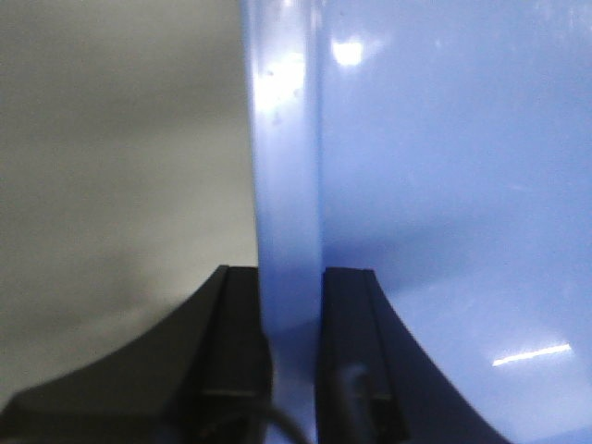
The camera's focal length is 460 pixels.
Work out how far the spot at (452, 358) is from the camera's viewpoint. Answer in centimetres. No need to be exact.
15 cm

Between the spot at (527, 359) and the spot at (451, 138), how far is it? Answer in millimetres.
85 mm

